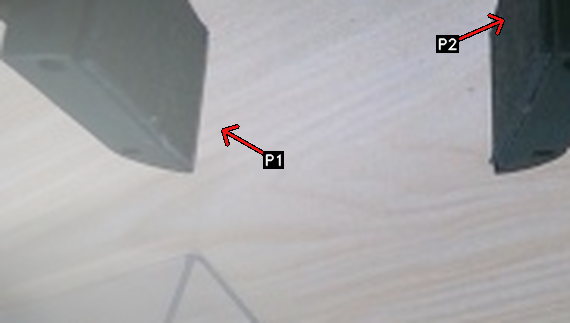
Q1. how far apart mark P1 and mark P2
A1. about 107 mm

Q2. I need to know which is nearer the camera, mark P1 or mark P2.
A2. mark P2

